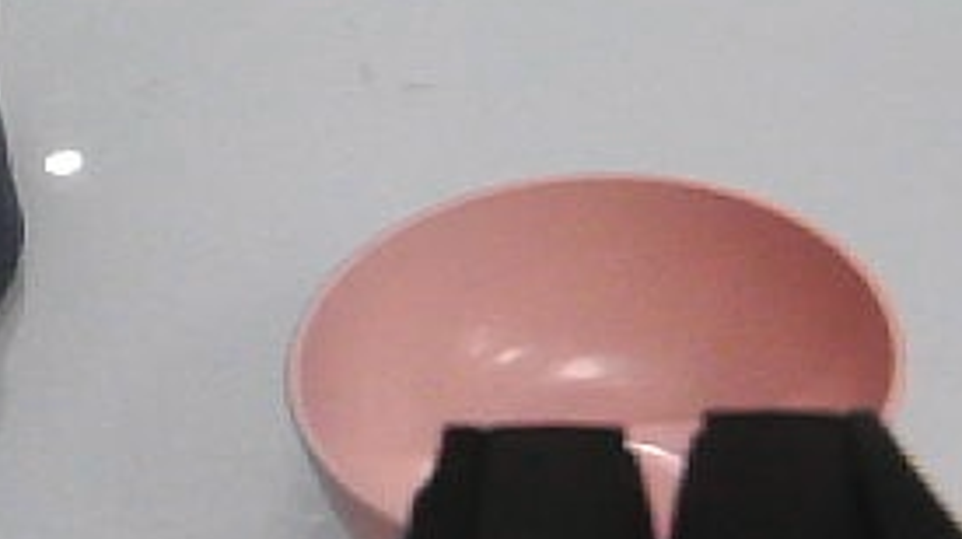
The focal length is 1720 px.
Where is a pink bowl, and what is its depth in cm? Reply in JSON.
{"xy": [627, 302], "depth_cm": 43.4}
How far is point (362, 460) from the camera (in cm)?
37.9
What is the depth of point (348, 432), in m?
0.377
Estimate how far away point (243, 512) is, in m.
0.418
